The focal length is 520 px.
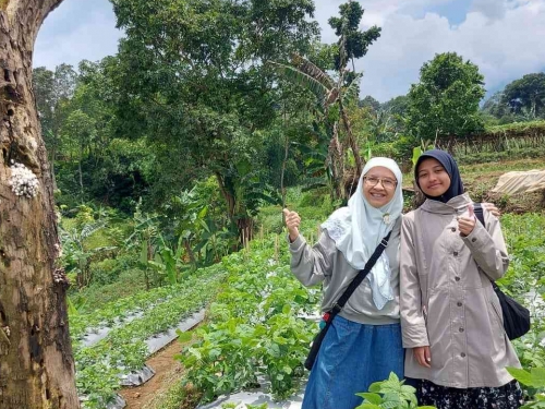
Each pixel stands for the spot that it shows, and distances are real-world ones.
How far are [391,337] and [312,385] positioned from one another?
475 millimetres

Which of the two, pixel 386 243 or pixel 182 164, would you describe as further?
pixel 182 164

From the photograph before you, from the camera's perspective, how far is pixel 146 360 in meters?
6.48

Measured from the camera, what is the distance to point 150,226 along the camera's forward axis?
13.3 metres

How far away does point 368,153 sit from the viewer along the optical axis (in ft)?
48.0

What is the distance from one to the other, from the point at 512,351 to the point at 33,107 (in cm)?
241

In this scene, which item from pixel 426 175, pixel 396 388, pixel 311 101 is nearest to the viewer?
pixel 396 388

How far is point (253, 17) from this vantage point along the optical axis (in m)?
15.2

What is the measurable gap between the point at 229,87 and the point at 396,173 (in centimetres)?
1331

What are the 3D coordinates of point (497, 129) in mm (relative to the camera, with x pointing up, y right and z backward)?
(3792, 11355, -26861)

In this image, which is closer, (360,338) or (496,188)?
(360,338)

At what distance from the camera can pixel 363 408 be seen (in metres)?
1.72

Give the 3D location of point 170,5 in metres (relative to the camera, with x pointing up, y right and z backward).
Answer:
(5.35, -2.75, -14.10)

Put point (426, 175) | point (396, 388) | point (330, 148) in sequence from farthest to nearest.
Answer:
point (330, 148) > point (426, 175) > point (396, 388)

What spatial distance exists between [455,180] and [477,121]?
87.8 ft

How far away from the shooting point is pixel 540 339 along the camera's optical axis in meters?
3.15

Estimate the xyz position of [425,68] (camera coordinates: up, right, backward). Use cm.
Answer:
(811, 910, -3160)

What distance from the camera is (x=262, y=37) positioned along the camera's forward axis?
15.2m

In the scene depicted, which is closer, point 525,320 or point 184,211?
point 525,320

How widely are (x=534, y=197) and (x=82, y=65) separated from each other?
53.2ft

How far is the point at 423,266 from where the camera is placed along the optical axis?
8.45 ft

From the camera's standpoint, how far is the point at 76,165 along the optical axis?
2825cm

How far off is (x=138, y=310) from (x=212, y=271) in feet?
8.80
